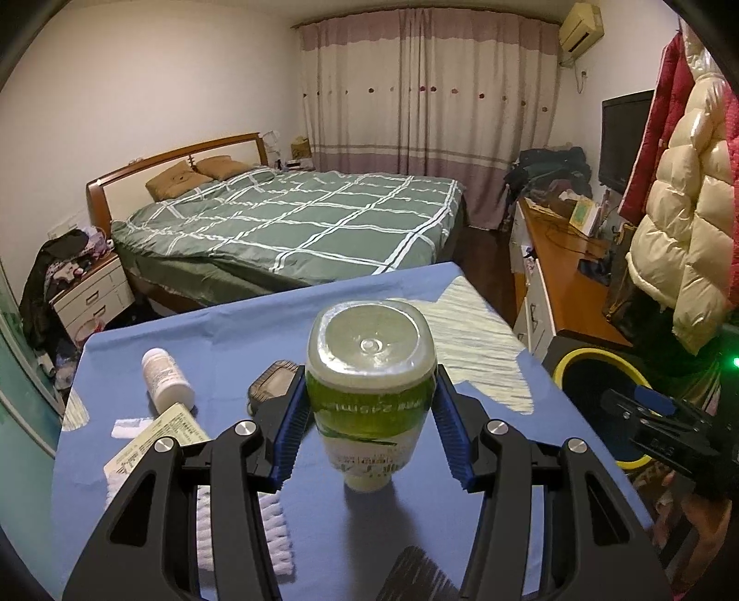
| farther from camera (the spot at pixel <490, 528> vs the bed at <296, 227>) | bed at <296, 227> |
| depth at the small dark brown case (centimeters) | 25.8 |
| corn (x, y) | not found |
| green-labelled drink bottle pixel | <372, 398> |
